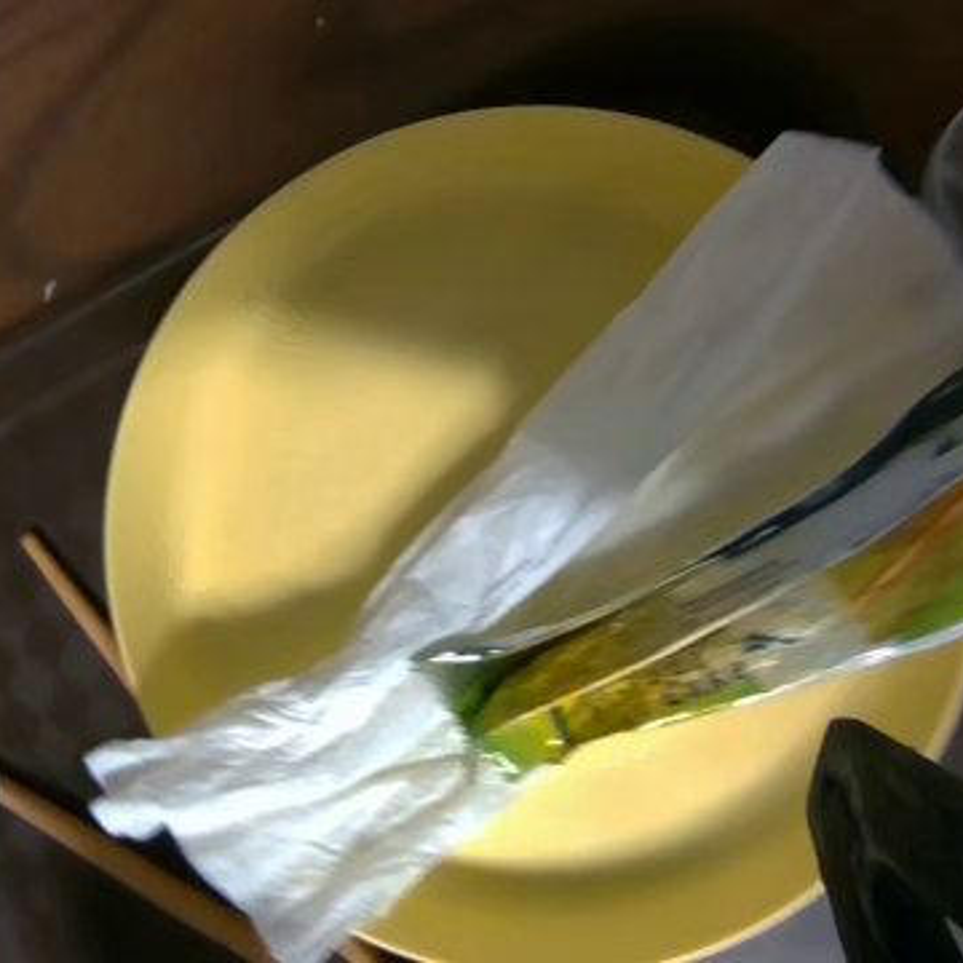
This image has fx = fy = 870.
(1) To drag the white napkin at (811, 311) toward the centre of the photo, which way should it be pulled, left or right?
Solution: Left
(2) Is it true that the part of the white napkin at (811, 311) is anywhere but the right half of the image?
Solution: No
